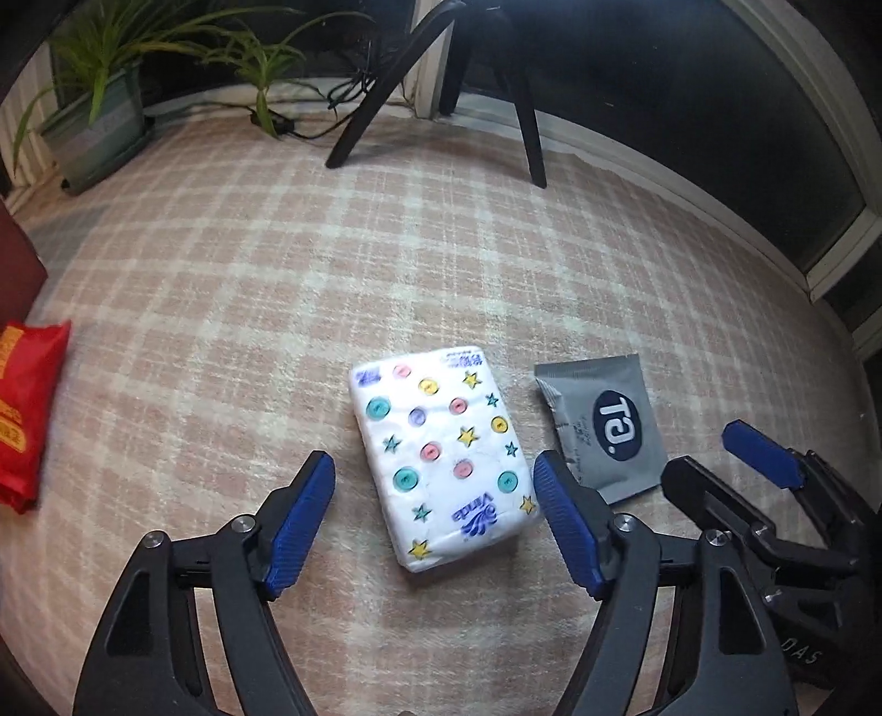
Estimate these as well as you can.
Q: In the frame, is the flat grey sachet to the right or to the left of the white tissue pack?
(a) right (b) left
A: a
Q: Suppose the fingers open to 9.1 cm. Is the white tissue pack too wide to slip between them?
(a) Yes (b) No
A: b
